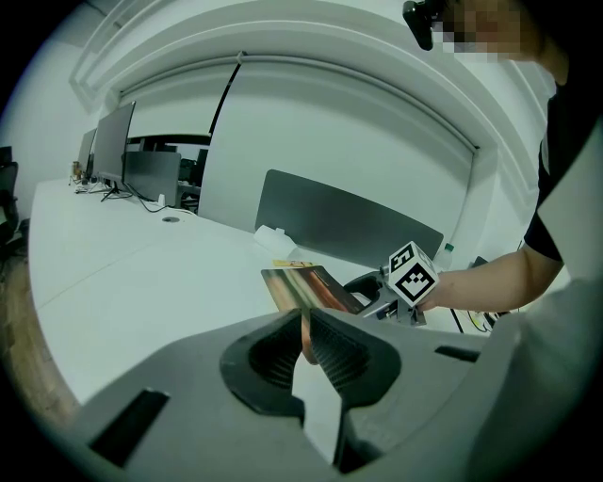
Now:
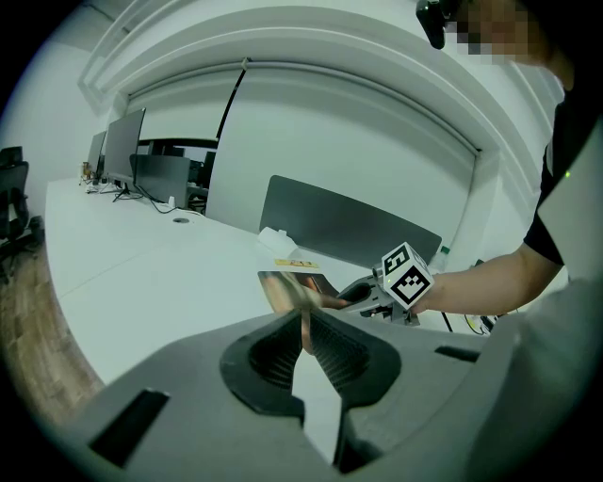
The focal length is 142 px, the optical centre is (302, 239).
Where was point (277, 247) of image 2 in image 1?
[275, 246]
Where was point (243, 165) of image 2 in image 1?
[237, 160]
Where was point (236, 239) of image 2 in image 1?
[230, 239]
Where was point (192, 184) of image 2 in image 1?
[184, 183]
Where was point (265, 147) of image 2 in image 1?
[260, 142]
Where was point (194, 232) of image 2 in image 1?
[186, 232]
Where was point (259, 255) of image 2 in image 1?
[256, 255]
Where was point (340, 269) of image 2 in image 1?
[342, 268]
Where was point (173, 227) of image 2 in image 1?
[164, 226]
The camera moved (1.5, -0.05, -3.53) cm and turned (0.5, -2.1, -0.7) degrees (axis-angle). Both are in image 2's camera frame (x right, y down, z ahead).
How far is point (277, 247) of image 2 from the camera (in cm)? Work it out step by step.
In image 1: (275, 246)
Lens distortion: small
Without the rotation = (275, 246) rotated by (-0.5, 2.1, 0.7) degrees = (280, 247)
Shift in x = 280 - 277 = 3 px, too small to triangulate
Depth ≈ 47.8 cm
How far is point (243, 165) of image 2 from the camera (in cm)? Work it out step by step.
In image 1: (237, 160)
Lens distortion: too large to triangulate
Depth ≈ 75.6 cm
